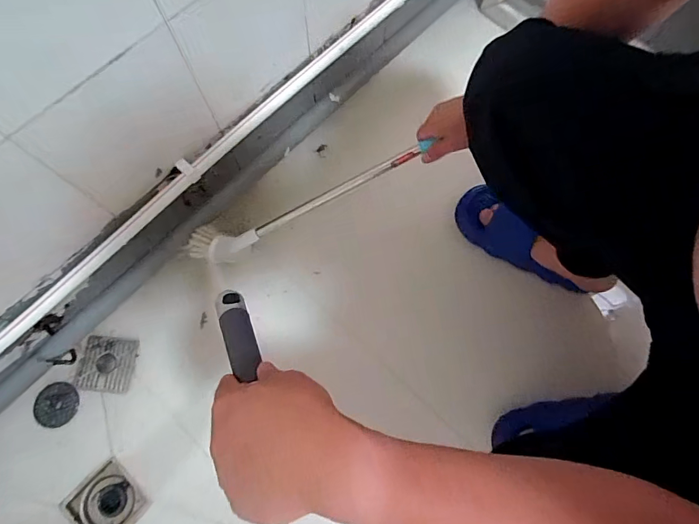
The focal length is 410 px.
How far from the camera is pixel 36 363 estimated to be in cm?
60.0

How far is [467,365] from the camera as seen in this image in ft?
2.351

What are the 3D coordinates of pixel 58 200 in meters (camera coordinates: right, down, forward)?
(-0.363, -0.076, 0.509)

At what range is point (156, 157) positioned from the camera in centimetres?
58.5

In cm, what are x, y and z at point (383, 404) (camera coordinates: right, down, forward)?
(5.9, 24.6, 70.1)

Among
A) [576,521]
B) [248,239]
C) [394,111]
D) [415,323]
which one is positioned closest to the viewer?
[576,521]

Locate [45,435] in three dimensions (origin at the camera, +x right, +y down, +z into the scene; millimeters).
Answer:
(-523, 299, 707)

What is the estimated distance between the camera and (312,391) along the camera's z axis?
0.920ft

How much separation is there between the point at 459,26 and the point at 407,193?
37.7 cm

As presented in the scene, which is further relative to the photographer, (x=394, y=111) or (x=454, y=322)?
(x=394, y=111)

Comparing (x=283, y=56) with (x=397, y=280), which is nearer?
(x=283, y=56)

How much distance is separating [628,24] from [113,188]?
0.634m

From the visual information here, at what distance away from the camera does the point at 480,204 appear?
29.26 inches

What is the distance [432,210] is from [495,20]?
480 millimetres

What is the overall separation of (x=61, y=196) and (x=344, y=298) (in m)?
0.463

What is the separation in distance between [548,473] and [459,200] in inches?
23.06

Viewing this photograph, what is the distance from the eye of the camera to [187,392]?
701mm

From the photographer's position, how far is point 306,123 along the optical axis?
2.378 ft

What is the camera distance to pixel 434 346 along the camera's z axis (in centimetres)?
73.9

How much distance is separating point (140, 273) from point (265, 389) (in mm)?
473

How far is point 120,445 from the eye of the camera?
66.8 cm

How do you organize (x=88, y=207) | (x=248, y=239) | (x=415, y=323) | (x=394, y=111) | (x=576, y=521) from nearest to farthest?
(x=576, y=521)
(x=88, y=207)
(x=248, y=239)
(x=415, y=323)
(x=394, y=111)
